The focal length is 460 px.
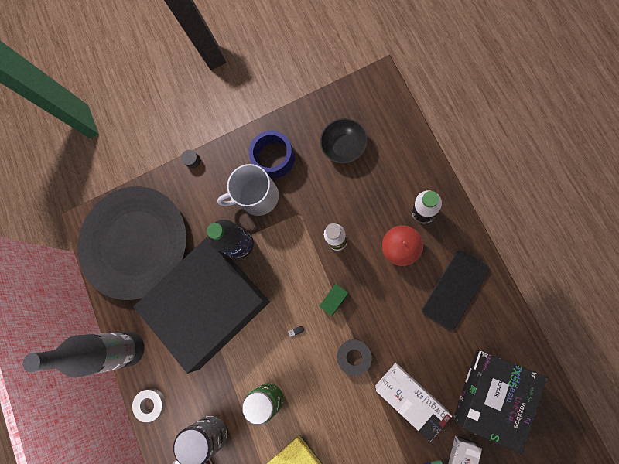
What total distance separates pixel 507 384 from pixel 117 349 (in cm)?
74.1

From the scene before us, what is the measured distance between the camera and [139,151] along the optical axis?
2.116 metres

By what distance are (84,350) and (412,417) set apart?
1.996 feet

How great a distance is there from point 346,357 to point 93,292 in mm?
597

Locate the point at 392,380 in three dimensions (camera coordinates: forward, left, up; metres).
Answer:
(0.877, -0.157, -0.281)

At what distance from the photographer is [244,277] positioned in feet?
3.214

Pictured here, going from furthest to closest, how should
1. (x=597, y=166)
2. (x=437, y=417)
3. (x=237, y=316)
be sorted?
(x=597, y=166) → (x=237, y=316) → (x=437, y=417)

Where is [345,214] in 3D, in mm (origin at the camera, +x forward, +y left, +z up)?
(1022, -79, 38)

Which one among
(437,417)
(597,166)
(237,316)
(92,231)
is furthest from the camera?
(597,166)

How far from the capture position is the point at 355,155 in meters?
1.029

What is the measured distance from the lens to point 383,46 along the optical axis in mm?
2045

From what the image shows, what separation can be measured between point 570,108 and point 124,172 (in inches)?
75.83

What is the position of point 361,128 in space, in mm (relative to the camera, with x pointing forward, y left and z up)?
(1019, -115, 227)

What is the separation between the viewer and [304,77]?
6.792ft

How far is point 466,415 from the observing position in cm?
83.4

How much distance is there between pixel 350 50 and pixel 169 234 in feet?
4.543

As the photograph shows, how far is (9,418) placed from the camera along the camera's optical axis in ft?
3.021

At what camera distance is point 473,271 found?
3.139 ft

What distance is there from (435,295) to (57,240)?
180.0 cm

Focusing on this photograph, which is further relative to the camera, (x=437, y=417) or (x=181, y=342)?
(x=181, y=342)

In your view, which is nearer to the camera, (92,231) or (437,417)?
(437,417)

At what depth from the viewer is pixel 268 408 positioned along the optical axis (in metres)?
0.871

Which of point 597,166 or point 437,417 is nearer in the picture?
point 437,417
